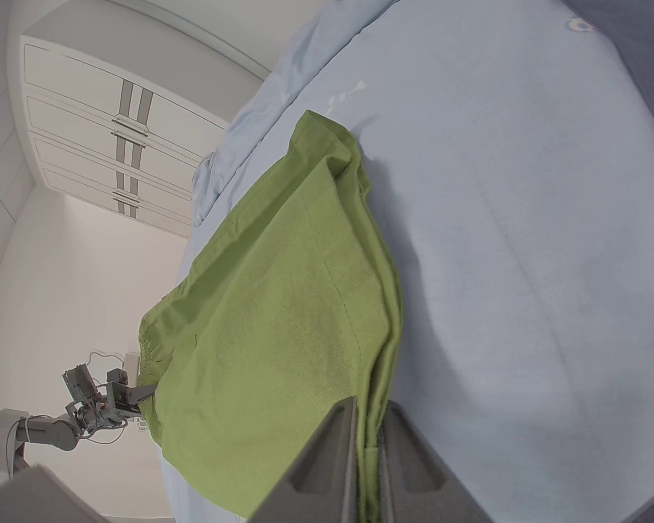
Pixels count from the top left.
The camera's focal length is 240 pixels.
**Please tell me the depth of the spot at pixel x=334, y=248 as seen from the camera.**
10.5 cm.

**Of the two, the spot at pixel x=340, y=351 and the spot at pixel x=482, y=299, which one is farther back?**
The spot at pixel x=340, y=351.

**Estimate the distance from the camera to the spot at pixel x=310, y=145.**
16.0 cm.

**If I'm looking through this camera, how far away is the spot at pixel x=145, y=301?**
259.1 cm.

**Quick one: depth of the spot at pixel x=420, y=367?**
7.9 cm.

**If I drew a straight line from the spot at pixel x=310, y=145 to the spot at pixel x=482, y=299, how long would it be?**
14.5 cm.

